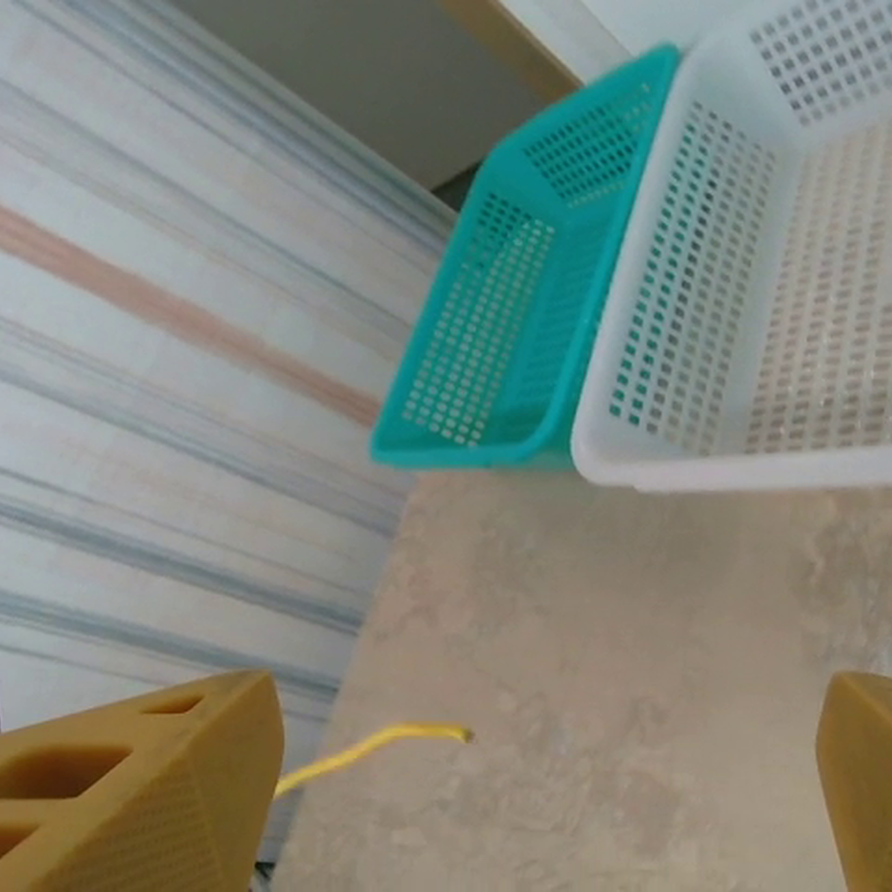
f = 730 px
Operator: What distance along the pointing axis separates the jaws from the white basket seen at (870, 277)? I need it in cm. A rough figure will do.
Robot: Approximately 38 centimetres.
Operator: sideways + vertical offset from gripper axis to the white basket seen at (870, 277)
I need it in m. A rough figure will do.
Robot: You'd move 0.19 metres right and 0.04 metres down.
